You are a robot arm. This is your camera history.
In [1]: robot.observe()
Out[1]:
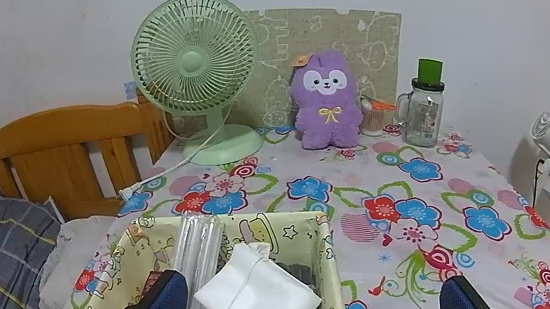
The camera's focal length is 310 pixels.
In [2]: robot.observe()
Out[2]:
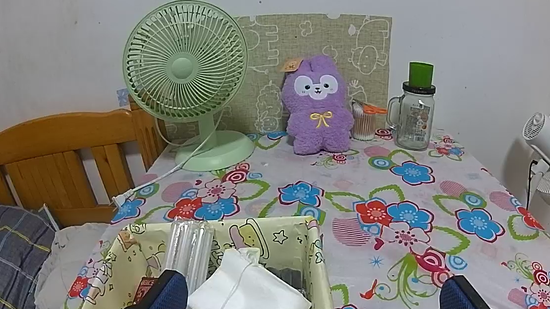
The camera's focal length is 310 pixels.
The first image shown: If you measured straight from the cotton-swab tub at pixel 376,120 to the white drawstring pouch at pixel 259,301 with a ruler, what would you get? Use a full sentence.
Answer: A string stretched from the cotton-swab tub at pixel 376,120 to the white drawstring pouch at pixel 259,301 would measure 53.5 centimeters.
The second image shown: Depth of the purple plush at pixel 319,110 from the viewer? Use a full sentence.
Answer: The distance from the camera to the purple plush at pixel 319,110 comes out to 60.4 centimeters.
